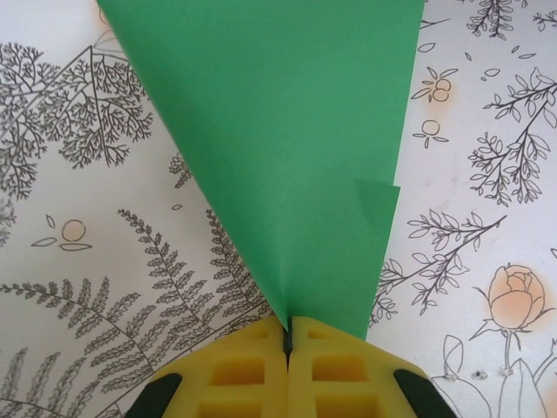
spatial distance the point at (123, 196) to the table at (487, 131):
121 millimeters
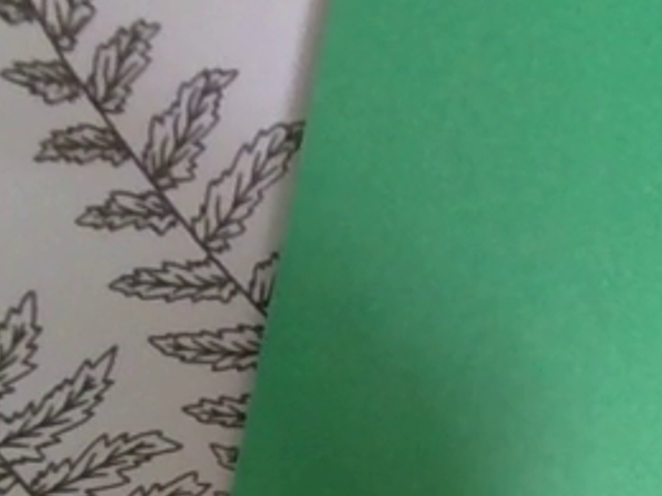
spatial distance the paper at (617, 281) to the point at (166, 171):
37 millimeters
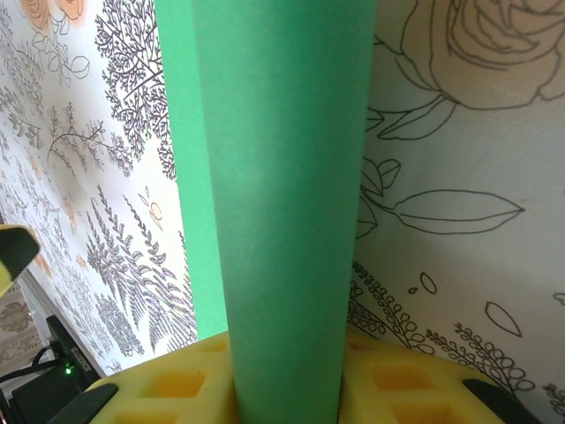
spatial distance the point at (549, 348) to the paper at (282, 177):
52 millimeters
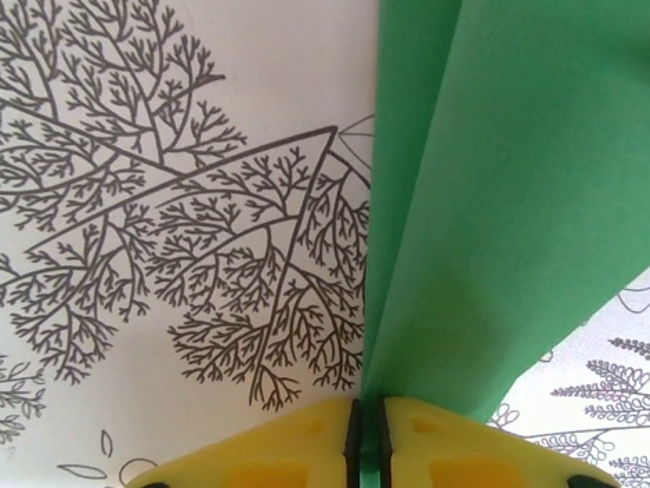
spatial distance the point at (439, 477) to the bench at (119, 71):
71 millimeters
